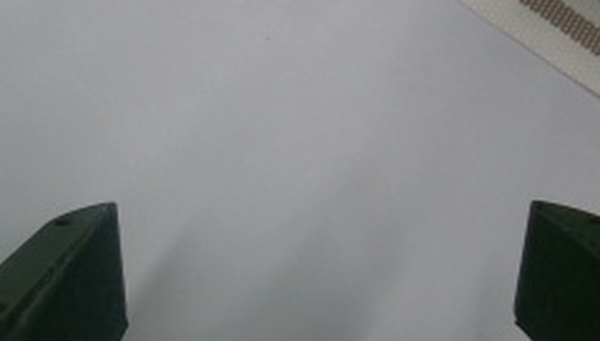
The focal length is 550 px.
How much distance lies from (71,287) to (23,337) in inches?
0.51

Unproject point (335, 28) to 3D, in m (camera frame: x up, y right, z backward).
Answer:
(0.041, 0.010, -0.163)

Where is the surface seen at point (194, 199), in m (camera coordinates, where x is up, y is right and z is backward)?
(-0.007, -0.026, -0.133)

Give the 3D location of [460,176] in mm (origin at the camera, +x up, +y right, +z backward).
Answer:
(-2, 44, -153)

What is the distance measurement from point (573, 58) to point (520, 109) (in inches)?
1.17

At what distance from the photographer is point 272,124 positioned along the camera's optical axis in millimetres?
146

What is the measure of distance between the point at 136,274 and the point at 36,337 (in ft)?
0.201

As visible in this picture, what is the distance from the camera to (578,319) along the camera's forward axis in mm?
83

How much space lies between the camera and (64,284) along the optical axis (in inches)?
2.75

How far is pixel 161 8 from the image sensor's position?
153 mm

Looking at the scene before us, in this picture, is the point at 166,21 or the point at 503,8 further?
the point at 503,8

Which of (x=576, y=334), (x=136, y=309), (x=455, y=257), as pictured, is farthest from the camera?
(x=455, y=257)

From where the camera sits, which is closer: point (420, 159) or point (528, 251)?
point (528, 251)

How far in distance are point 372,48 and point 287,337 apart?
0.285ft

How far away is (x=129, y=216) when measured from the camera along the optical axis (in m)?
0.128

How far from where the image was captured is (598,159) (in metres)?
0.166

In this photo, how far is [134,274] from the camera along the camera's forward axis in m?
0.123

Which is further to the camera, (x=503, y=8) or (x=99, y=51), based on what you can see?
(x=503, y=8)

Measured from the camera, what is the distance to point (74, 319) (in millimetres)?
72

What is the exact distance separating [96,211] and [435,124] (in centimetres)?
10.3

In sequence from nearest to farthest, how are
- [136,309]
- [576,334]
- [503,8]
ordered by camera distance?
[576,334], [136,309], [503,8]

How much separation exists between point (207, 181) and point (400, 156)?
53 millimetres

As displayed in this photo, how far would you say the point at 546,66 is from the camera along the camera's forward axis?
176mm
